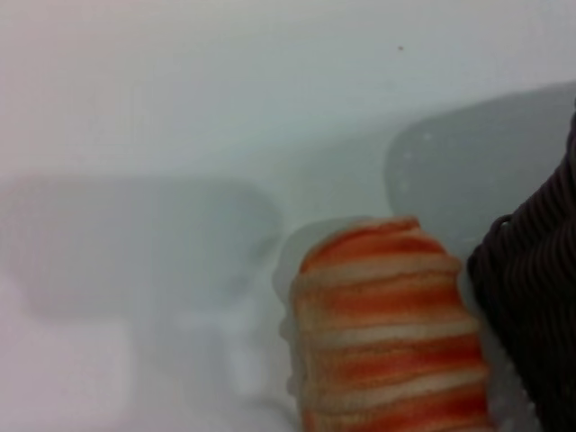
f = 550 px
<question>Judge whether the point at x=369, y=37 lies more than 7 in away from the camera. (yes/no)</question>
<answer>Yes</answer>
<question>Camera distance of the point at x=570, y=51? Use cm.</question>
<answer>Approximately 38.1 cm</answer>
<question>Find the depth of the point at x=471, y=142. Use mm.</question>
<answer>Approximately 326 mm</answer>
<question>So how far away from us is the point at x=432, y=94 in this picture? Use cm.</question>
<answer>Approximately 33.8 cm</answer>
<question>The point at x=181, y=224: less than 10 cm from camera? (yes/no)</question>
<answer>No</answer>
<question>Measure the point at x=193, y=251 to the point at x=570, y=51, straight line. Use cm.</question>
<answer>Approximately 29.8 cm</answer>
